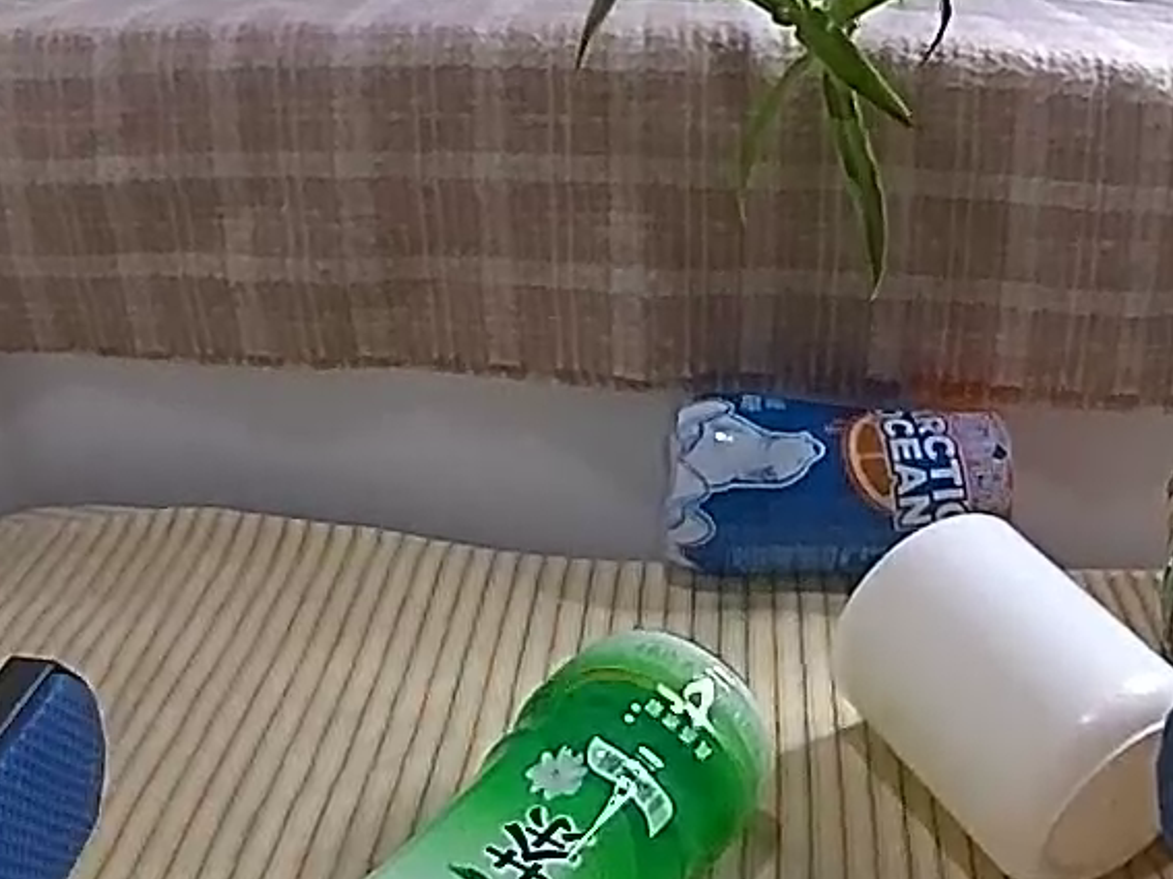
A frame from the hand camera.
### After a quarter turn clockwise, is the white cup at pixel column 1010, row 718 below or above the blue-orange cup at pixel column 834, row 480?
Below

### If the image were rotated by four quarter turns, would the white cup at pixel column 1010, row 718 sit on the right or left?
Right

